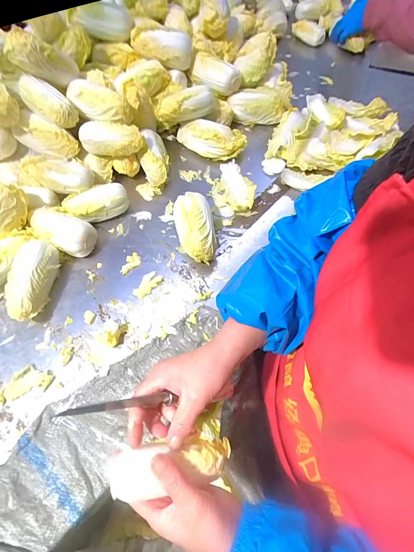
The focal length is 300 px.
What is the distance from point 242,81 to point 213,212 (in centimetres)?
32.5

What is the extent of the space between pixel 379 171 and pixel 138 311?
43.1 cm

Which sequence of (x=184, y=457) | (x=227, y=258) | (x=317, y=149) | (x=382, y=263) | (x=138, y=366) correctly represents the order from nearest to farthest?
(x=382, y=263), (x=184, y=457), (x=138, y=366), (x=227, y=258), (x=317, y=149)

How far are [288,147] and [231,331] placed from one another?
1.678 feet

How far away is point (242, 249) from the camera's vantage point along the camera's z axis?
60.2cm

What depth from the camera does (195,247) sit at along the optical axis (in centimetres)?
54.1

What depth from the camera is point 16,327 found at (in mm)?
537

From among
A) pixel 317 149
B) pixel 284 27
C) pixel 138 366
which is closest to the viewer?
pixel 138 366

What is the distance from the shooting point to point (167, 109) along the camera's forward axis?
2.077ft

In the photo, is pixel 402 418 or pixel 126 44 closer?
pixel 402 418

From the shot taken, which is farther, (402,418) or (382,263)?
(382,263)

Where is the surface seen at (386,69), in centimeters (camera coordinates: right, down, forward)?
(44.8, -51.5, 74.0)

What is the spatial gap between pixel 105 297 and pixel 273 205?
0.392 metres

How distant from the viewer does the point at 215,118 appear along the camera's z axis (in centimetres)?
67.5

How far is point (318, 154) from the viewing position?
0.654 meters

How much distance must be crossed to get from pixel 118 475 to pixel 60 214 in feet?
1.533

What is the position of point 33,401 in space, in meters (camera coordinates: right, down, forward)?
(-0.281, 0.203, 0.479)

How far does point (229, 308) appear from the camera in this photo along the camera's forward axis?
1.111 feet

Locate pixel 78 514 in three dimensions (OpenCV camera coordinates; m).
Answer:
(-0.178, 0.330, 0.409)

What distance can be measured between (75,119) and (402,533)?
0.742m

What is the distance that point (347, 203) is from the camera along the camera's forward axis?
29.3 cm

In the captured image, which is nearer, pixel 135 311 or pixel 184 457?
pixel 184 457

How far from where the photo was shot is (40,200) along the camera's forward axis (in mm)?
596
